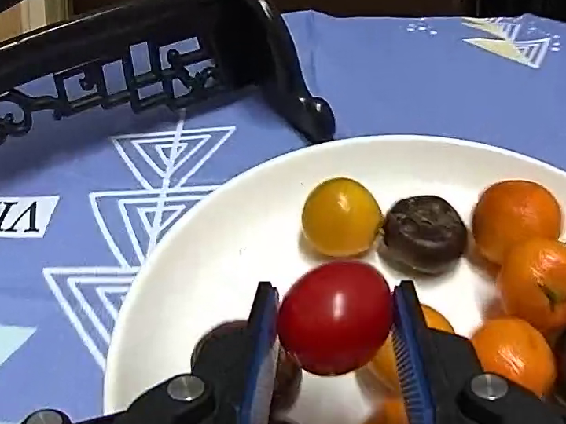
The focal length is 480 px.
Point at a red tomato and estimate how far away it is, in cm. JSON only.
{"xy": [336, 318], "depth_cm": 10.8}
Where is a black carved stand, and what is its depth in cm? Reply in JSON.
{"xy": [48, 102], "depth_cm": 25.4}
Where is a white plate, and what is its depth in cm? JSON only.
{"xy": [221, 212], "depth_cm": 21.5}
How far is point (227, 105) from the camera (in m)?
0.345
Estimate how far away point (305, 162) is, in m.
0.244
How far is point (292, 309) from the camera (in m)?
0.110
